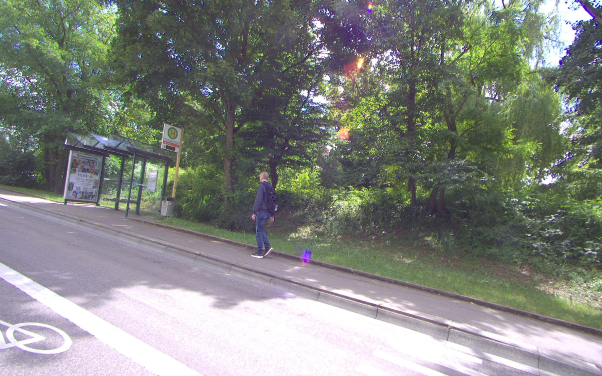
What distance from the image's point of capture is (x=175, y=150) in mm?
12989

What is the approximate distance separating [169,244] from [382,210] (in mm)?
9515

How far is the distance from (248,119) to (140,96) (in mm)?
4251

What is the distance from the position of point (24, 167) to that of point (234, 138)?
17.8 meters

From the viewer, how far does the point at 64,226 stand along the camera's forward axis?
9473 millimetres

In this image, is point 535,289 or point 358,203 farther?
point 358,203

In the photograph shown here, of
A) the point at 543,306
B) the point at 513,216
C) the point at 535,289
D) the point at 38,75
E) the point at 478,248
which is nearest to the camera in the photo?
the point at 543,306

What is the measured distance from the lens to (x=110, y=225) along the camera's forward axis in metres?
9.66

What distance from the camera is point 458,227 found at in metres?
12.4

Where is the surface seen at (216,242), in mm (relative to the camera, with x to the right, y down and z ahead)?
(-2304, 1442, 9158)

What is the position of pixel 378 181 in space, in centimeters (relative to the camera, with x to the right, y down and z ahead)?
(547, -42, 2358)

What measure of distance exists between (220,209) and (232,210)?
2361 millimetres

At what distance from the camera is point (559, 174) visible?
74.3 feet

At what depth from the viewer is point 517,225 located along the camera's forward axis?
35.5 feet

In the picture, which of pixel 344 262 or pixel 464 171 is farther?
pixel 464 171

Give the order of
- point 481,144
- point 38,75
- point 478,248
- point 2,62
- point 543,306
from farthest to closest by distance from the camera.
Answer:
point 38,75 > point 2,62 > point 481,144 > point 478,248 > point 543,306

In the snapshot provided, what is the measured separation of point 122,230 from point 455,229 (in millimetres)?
11076

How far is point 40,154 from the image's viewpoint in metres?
26.0

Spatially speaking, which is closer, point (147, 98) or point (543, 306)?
point (543, 306)

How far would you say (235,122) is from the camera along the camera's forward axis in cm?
1533

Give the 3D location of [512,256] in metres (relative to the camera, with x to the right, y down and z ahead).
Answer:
(6.44, 1.99, 9.90)

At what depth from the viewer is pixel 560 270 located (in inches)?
347

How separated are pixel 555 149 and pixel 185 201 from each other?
68.7 ft
